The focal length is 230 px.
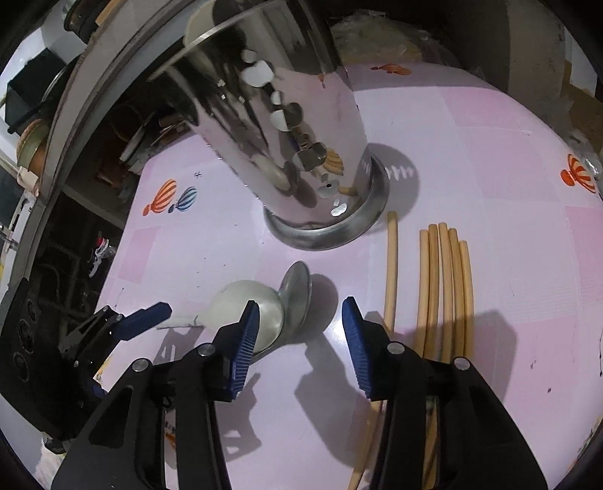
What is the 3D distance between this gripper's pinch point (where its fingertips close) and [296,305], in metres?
0.020

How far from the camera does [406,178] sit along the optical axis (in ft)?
0.597

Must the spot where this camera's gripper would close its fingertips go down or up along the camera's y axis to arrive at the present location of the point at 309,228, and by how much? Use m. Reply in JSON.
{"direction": "up", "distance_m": 0.053}

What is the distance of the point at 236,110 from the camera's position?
3.53 inches

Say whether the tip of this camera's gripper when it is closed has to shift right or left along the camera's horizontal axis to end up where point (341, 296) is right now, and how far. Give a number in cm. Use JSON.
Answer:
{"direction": "right", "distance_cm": 3.0}

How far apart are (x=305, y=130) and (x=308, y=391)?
169 mm

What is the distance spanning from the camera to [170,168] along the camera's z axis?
355 millimetres

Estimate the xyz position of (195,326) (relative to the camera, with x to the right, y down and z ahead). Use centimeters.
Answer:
(-10.5, 7.9, 20.9)

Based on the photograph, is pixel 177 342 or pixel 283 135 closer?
pixel 283 135

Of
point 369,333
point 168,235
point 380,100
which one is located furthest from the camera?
point 168,235

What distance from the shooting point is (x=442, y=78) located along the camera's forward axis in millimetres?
210

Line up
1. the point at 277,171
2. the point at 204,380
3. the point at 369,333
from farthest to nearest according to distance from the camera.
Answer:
the point at 277,171, the point at 369,333, the point at 204,380

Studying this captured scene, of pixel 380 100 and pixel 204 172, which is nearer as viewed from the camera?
pixel 380 100

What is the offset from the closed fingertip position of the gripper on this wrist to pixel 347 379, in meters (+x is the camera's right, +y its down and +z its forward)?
(0.033, 0.054, 0.011)

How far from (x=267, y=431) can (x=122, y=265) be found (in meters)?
0.359

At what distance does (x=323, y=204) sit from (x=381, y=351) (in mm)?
109

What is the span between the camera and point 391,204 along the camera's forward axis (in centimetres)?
17.8

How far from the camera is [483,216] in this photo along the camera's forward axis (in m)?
0.140

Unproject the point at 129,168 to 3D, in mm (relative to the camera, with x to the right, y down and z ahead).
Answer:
(-612, -293, 639)

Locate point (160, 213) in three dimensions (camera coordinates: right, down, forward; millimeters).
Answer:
(-224, -57, 324)

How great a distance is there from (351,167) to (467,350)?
0.144 metres

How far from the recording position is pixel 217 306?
17.4 cm

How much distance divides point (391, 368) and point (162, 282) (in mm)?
277

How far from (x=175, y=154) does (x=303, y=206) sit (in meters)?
0.341

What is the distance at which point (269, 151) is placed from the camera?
11.5cm

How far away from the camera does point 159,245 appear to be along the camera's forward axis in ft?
0.950

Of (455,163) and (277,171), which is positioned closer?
(277,171)
